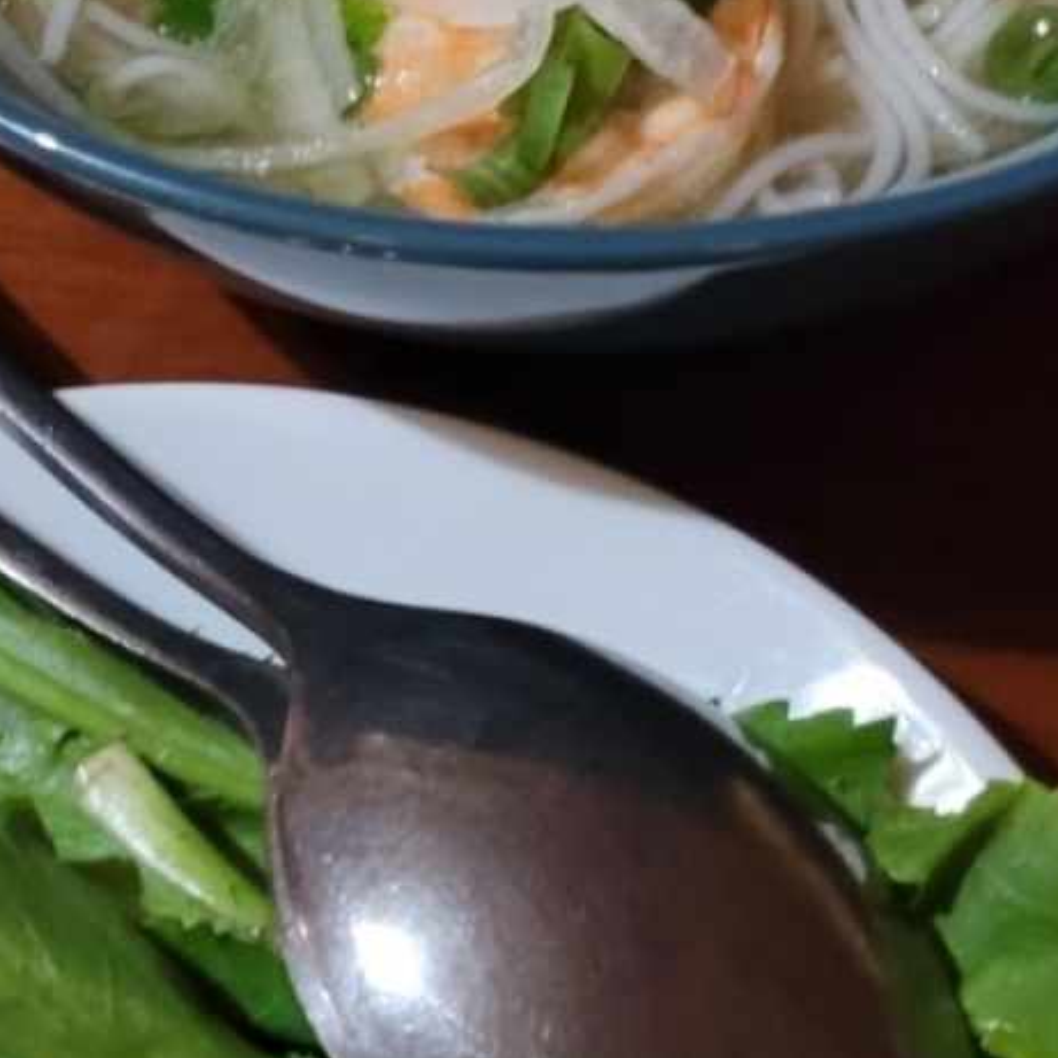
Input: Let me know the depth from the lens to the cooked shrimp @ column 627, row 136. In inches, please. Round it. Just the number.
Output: 15
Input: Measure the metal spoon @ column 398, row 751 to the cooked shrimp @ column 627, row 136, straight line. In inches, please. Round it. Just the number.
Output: 3
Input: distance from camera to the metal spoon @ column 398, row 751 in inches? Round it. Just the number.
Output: 14
